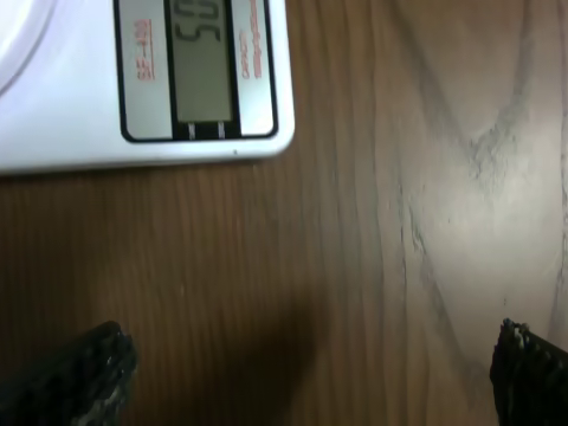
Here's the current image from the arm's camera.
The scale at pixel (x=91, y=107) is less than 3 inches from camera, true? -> Nope.
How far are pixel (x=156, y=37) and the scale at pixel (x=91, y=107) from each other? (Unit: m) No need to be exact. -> 0.03 metres.
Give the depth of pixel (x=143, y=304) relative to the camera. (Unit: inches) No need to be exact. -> 6 inches.
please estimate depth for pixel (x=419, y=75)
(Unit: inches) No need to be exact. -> 6 inches.
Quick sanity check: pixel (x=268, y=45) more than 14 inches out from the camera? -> Nope.
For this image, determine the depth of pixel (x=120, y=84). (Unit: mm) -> 142 millimetres.
